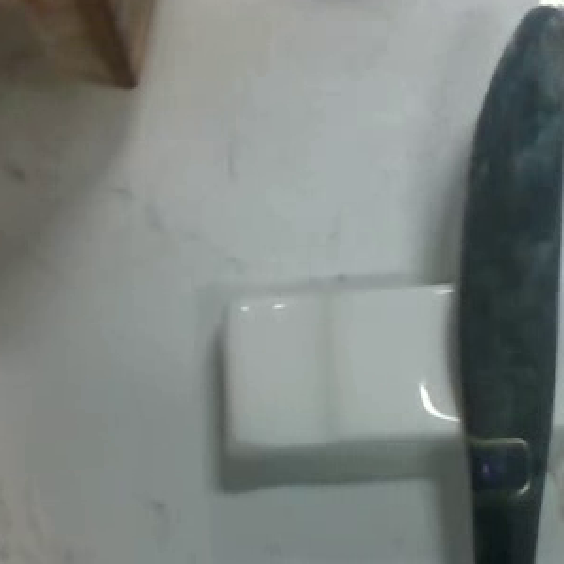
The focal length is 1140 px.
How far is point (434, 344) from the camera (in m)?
0.22
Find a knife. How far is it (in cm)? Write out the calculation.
Pixel: (515, 174)
Edges: (463, 413), (551, 417)
Apparent size = √((551 - 463)² + (417 - 413)²) = 88 px
Physical size ≈ 1.6 cm
Distance = focal length · physical size / apparent size = 1140 · 1.6 / 88 = 20.7 cm
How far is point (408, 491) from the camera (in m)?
0.23
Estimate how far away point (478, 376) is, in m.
0.21
